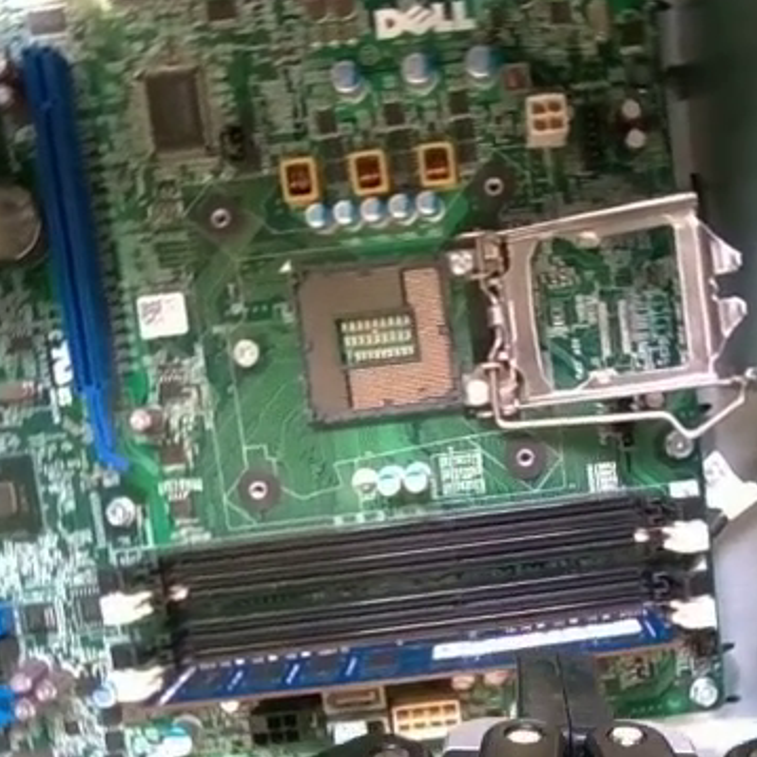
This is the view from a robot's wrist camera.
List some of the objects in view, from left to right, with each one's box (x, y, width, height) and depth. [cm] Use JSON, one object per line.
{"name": "blue RAM module", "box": [21, 46, 106, 424], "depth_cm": 21.5}
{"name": "blue RAM module", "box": [156, 612, 521, 94], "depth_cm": 21.3}

